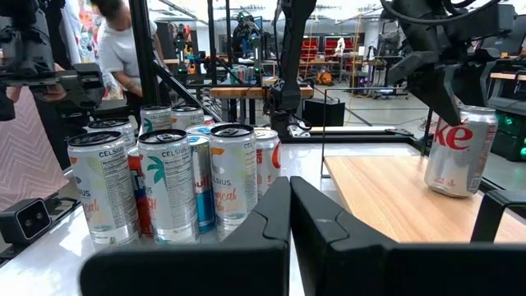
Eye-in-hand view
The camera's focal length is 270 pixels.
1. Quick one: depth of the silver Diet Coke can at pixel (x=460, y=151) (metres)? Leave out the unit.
0.360
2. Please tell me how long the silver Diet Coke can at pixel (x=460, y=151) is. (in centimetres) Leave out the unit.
12.9
